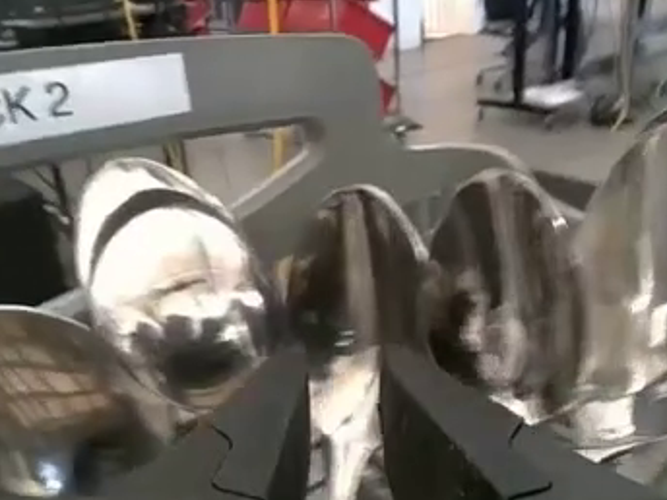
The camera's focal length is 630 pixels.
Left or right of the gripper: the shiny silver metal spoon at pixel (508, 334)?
right

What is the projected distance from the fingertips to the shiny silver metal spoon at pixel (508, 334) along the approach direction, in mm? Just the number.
14

